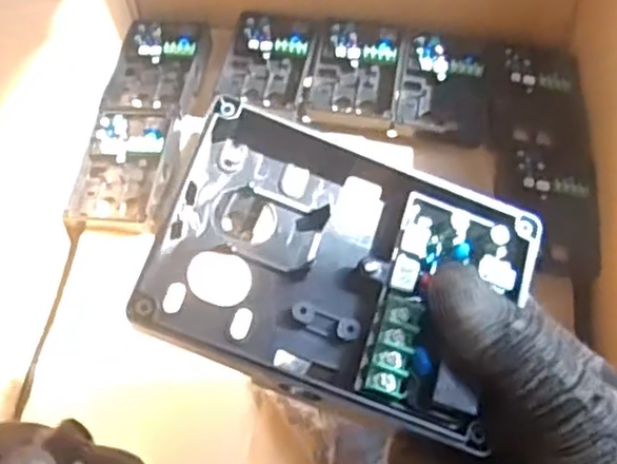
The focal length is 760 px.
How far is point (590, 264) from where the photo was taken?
69.0 centimetres

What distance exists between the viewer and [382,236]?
26.9 cm

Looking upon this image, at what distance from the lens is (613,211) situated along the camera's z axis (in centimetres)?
66.1

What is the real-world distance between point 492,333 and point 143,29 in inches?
25.27

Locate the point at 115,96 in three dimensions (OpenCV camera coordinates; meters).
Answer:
(-0.196, -0.137, 0.755)

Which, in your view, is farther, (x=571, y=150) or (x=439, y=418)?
(x=571, y=150)

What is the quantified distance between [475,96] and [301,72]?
0.569ft

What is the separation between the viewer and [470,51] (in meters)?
0.775

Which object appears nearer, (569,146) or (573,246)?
(573,246)

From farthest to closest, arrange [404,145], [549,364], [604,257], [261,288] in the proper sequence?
[404,145] > [604,257] > [261,288] > [549,364]

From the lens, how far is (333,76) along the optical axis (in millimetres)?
762

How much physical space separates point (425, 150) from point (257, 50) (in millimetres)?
200

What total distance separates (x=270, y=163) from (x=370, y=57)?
51.7 cm

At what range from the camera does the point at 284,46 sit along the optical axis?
30.09 inches

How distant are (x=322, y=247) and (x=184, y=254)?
49 millimetres

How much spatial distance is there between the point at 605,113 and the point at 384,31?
226 mm

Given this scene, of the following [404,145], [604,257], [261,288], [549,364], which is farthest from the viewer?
[404,145]

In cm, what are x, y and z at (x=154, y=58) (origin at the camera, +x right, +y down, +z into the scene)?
(-16.0, -17.9, 77.3)

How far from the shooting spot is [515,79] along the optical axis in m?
0.767

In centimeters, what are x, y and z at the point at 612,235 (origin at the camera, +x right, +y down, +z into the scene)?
(26.1, 0.3, 66.2)

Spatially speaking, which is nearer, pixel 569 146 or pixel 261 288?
pixel 261 288

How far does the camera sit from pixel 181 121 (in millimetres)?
729

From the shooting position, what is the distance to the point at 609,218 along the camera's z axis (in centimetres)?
67.5
